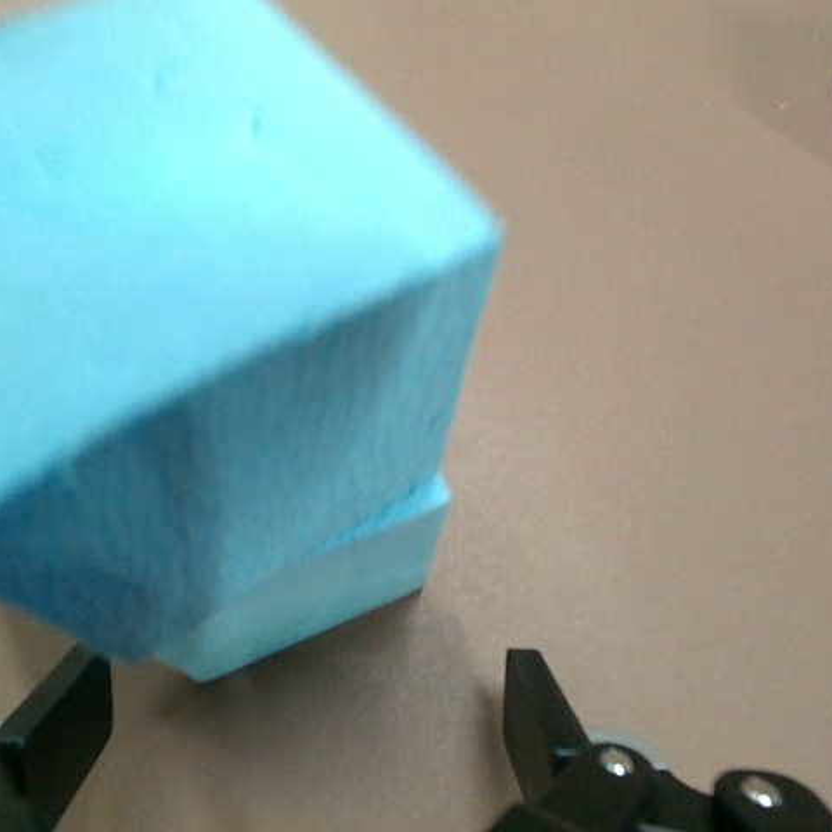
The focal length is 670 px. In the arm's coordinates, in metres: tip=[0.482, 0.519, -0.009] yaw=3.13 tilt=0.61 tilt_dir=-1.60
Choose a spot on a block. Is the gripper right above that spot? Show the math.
Block: pixel (143, 290)
Where the gripper would land: (313, 662)
Offset right in the picture ≈ -0.010 m
Offset up in the picture ≈ 0.016 m
Picture right, in the arm's axes = (cos(yaw), sin(yaw)) = (cos(3.13), sin(3.13)) = (-1.000, 0.012)
Picture up, in the arm's axes = (-sin(yaw), cos(yaw)) = (-0.012, -1.000)
Move = offset right × picture right + offset up × picture up = -0.010 × (-1.000, 0.012) + 0.016 × (-0.012, -1.000) = (0.010, -0.016) m
New position = tip + move = (0.482, 0.519) + (0.010, -0.016) = (0.492, 0.503) m
Distance to move = √(0.010² + (-0.016)²) = 0.019 m
Lined up (within 0.02 m)? 0.019 < 0.02, so yes
